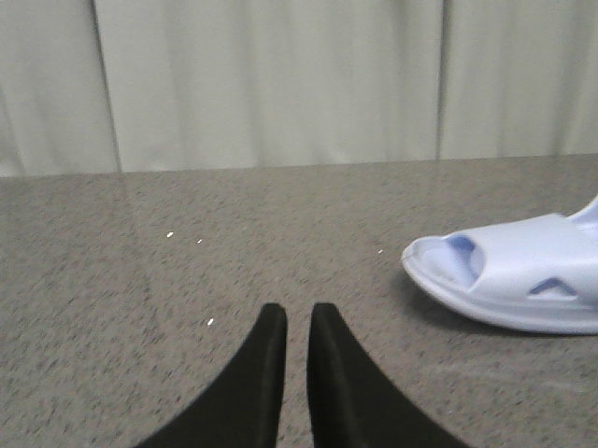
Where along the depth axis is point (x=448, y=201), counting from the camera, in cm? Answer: Roughly 52.1 cm.
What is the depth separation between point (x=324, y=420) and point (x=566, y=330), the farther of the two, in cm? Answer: Roughly 22.0 cm.
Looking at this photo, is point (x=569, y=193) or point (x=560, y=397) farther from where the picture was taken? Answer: Point (x=569, y=193).
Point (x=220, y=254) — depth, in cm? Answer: Roughly 41.3 cm.
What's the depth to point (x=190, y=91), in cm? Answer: Roughly 57.8 cm.
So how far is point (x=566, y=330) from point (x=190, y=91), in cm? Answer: Roughly 47.1 cm.
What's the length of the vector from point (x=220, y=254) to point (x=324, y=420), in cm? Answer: Roughly 33.6 cm.
